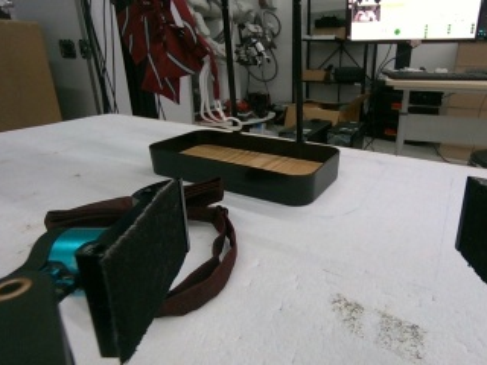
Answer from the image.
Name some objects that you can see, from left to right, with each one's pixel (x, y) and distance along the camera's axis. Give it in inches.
- black tray: [169, 158], 13.7 in
- red patterned cloth: [169, 52], 14.3 in
- dark red fabric strap: [210, 277], 7.3 in
- cardboard box: [308, 75], 120.8 in
- cardboard box: [340, 32], 117.5 in
- cardboard box: [350, 111], 106.5 in

